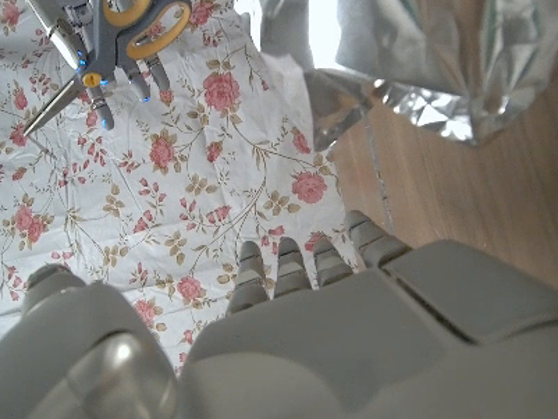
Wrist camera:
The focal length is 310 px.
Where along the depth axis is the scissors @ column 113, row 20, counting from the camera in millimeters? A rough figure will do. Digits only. 230
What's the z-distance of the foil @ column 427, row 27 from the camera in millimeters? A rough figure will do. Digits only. 75
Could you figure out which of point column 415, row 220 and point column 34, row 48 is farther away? point column 34, row 48
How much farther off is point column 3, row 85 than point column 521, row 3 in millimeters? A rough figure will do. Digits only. 665
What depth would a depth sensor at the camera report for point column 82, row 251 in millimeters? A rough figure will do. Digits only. 659
